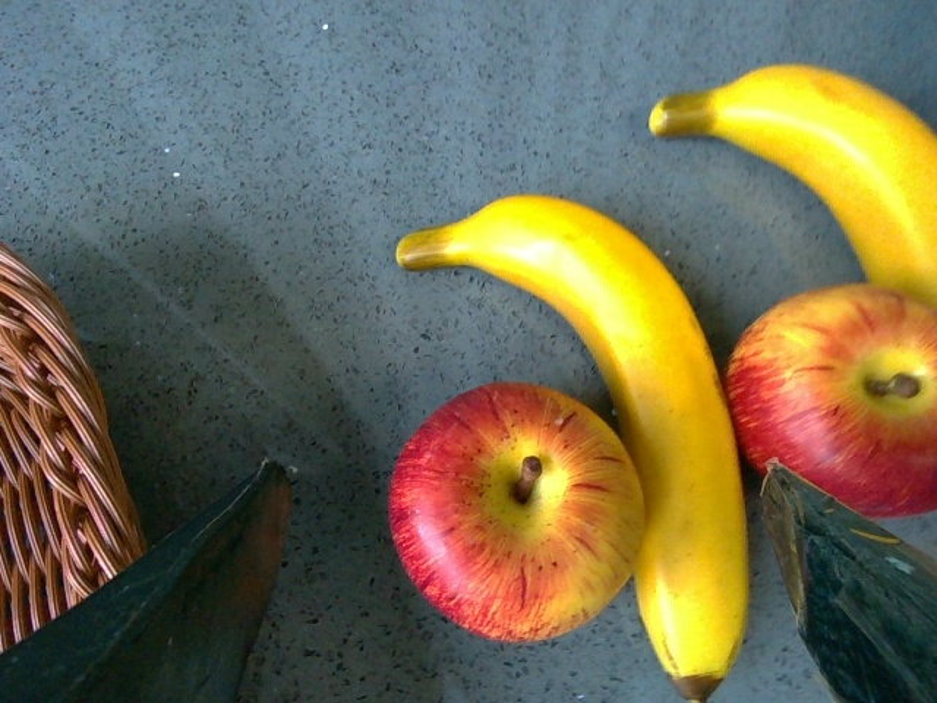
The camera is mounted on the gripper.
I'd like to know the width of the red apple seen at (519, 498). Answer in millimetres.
about 68 mm
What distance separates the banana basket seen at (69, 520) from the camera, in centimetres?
about 14.1 cm
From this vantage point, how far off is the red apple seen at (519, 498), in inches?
about 6.4 in
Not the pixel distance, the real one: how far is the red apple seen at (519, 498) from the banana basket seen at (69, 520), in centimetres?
about 11.3 cm
